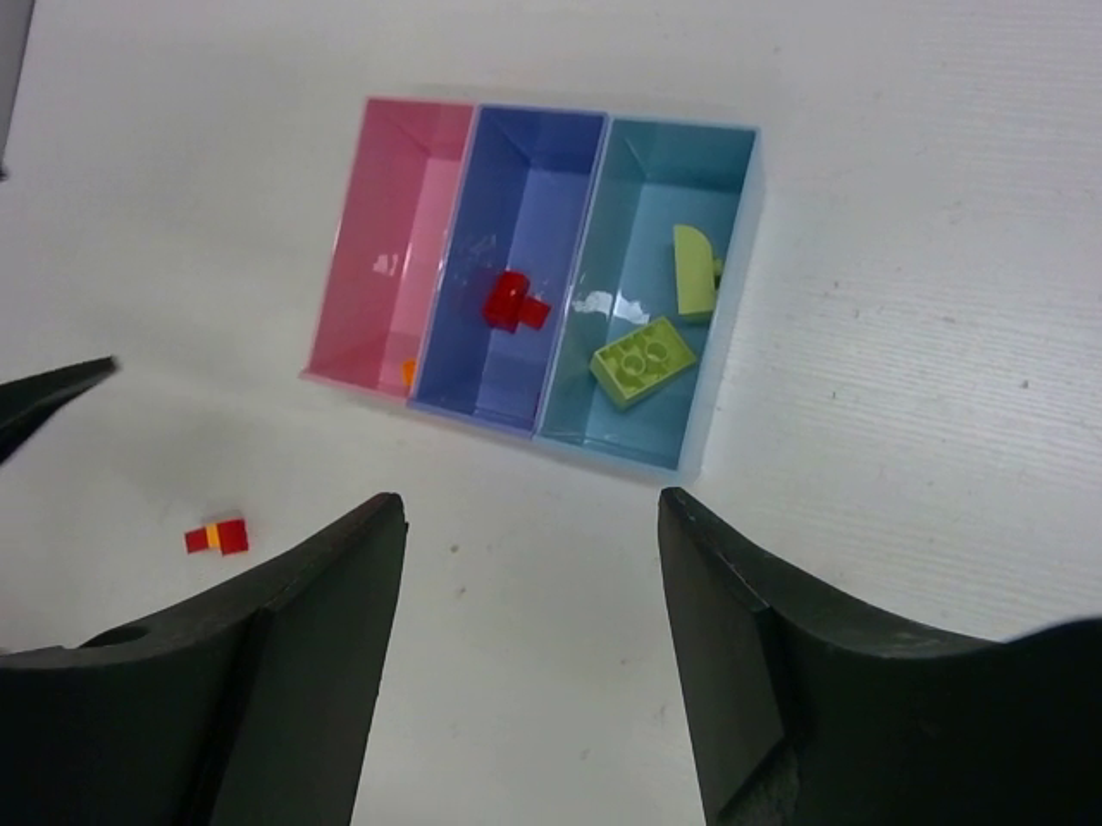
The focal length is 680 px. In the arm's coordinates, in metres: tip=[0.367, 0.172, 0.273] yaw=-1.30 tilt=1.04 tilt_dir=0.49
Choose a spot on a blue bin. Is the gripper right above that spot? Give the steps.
Blue bin: at (526, 190)
Where the gripper would land: (699, 503)
Error right in the image ≈ -0.097 m
Error up in the image ≈ 0.194 m
Image right, in the arm's axes = (cos(yaw), sin(yaw)) = (cos(-1.30), sin(-1.30)) = (0.267, -0.964)
Image up, in the arm's axes = (-sin(yaw), cos(yaw)) = (0.964, 0.267)
Move = error right · image right + error up · image up = -0.097 · (0.267, -0.964) + 0.194 · (0.964, 0.267) = (0.161, 0.145) m
Target = tip + move = (0.367, 0.172) + (0.161, 0.145) = (0.528, 0.317) m
Distance to move = √(0.161² + 0.145²) = 0.217 m
Lined up (within 0.02 m)? 0.217 ≥ 0.02, so no
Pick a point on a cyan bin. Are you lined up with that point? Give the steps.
Cyan bin: at (648, 190)
Where the gripper would land: (699, 503)
Error right in the image ≈ -0.020 m
Error up in the image ≈ 0.181 m
Image right, in the arm's axes = (cos(yaw), sin(yaw)) = (cos(-1.30), sin(-1.30)) = (0.267, -0.964)
Image up, in the arm's axes = (-sin(yaw), cos(yaw)) = (0.964, 0.267)
Move = error right · image right + error up · image up = -0.020 · (0.267, -0.964) + 0.181 · (0.964, 0.267) = (0.169, 0.068) m
Target = tip + move = (0.367, 0.172) + (0.169, 0.068) = (0.536, 0.240) m
Distance to move = √(0.169² + 0.068²) = 0.182 m
Lined up (within 0.02 m)? 0.182 ≥ 0.02, so no
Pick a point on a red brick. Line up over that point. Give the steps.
Red brick: at (513, 305)
Where the gripper would land: (699, 503)
Error right in the image ≈ -0.103 m
Error up in the image ≈ 0.119 m
Image right, in the arm's axes = (cos(yaw), sin(yaw)) = (cos(-1.30), sin(-1.30)) = (0.267, -0.964)
Image up, in the arm's axes = (-sin(yaw), cos(yaw)) = (0.964, 0.267)
Move = error right · image right + error up · image up = -0.103 · (0.267, -0.964) + 0.119 · (0.964, 0.267) = (0.087, 0.131) m
Target = tip + move = (0.367, 0.172) + (0.087, 0.131) = (0.454, 0.303) m
Distance to move = √(0.087² + 0.131²) = 0.157 m
Already lined up (within 0.02 m)? 0.157 ≥ 0.02, so no
